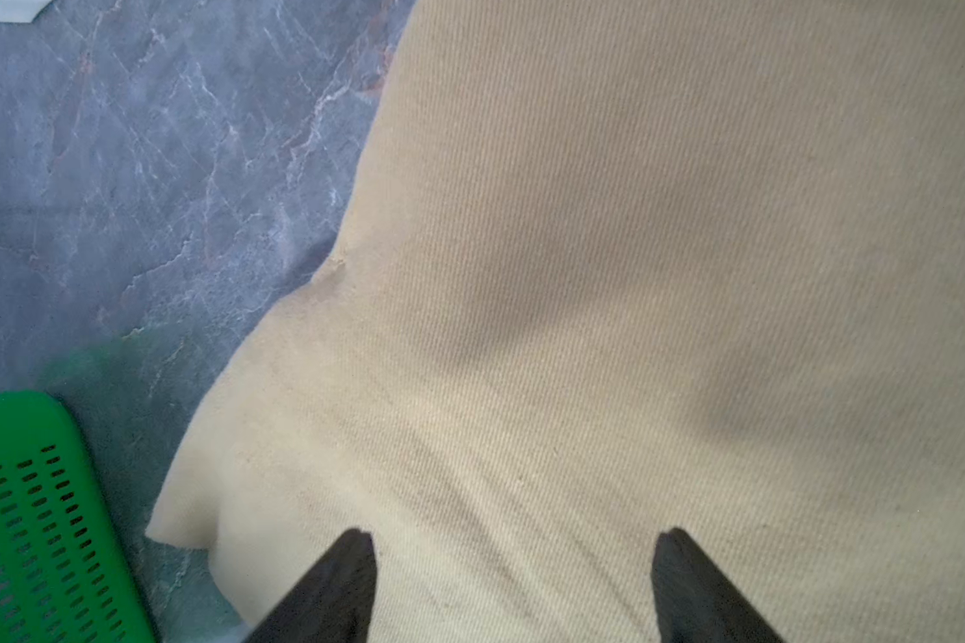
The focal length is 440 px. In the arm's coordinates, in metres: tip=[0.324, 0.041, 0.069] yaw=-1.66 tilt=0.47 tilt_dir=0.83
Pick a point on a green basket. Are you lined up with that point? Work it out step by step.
Green basket: at (14, 607)
Where the gripper would land: (570, 446)
Error right in the picture ~ -0.280 m
Error up in the picture ~ -0.116 m
Picture right, in the arm's axes = (cos(yaw), sin(yaw)) = (cos(-1.66), sin(-1.66)) = (-0.089, -0.996)
Picture up, in the arm's axes = (-sin(yaw), cos(yaw)) = (0.996, -0.089)
Move = error right * picture right + error up * picture up = -0.280 * (-0.089, -0.996) + (-0.116) * (0.996, -0.089) = (-0.091, 0.289) m
Goal = tip + move = (0.324, 0.041) + (-0.091, 0.289) = (0.233, 0.330) m
Length of the move = sqrt((-0.091)**2 + 0.289**2) = 0.303 m
Lined up (within 0.02 m)? 0.303 >= 0.02, so no
